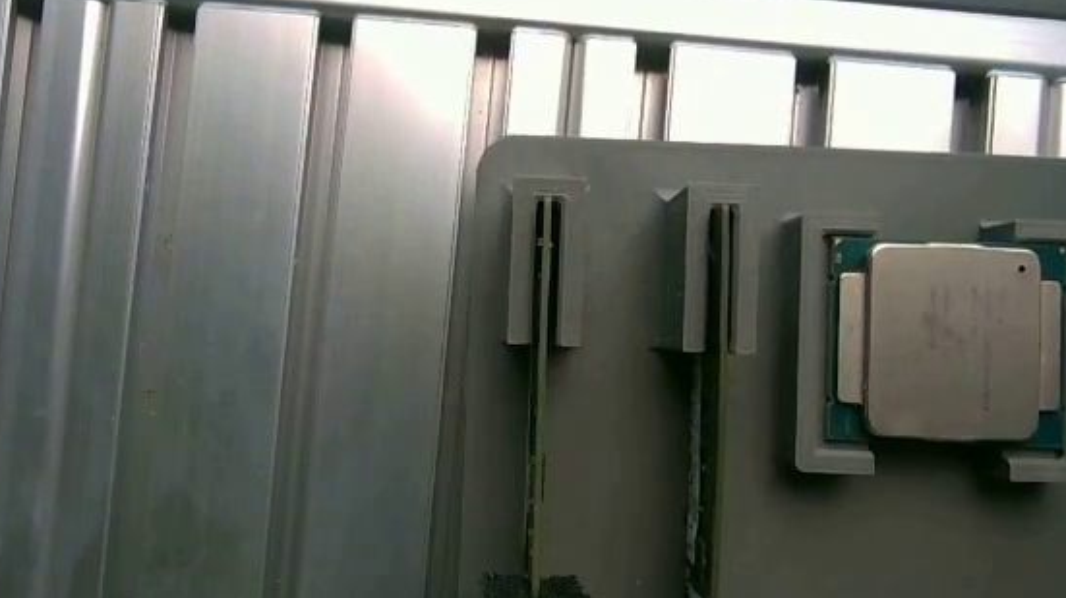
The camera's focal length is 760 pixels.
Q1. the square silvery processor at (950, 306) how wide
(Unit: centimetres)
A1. Roughly 3.7 cm.

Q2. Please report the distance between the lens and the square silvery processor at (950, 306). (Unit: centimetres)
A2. Roughly 16.4 cm from the viewpoint.

